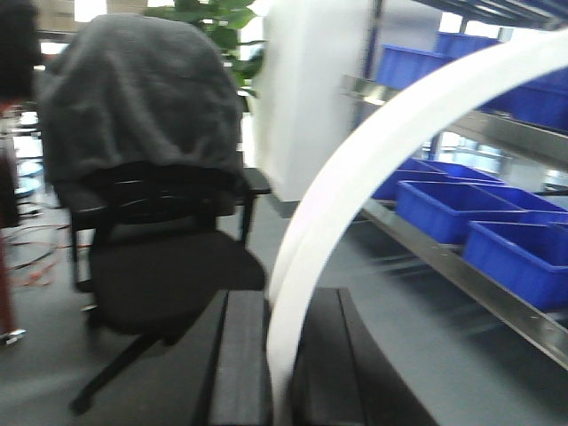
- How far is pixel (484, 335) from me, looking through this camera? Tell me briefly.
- Roughly 5.8 feet.
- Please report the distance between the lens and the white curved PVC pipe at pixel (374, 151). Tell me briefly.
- Looks like 0.3 feet.
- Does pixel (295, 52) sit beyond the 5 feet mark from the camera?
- yes
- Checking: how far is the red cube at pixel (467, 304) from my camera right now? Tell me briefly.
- I'd need a view that shows the red cube, and this one doesn't.
